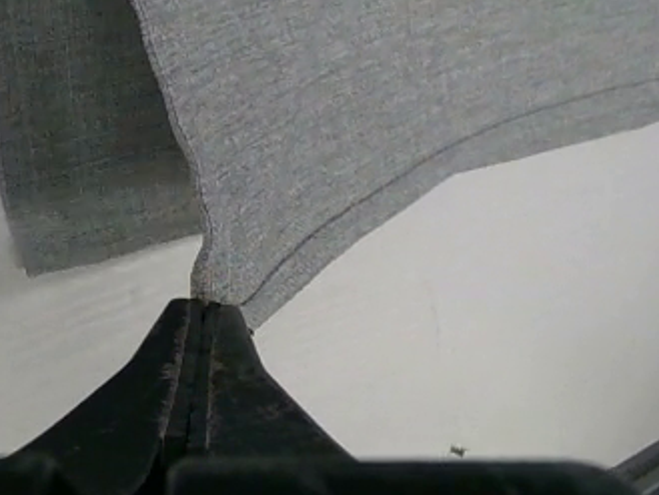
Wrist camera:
Report the depth value at the point at (293, 213). Reply in plain English.
From the lens, the point at (293, 213) is about 219 mm away.
Find the distance between the point at (451, 35) and the camera. Reply in plain English.
Seen from the camera, the point at (451, 35) lies at a depth of 234 mm.
Where along the depth axis is the point at (365, 153), counting from the camera? Reply in plain English.
The point at (365, 153) has a depth from the camera of 229 mm.
How much distance separates the camera from the point at (175, 77)? Reply in plain English.
The depth at the point at (175, 77) is 185 mm.
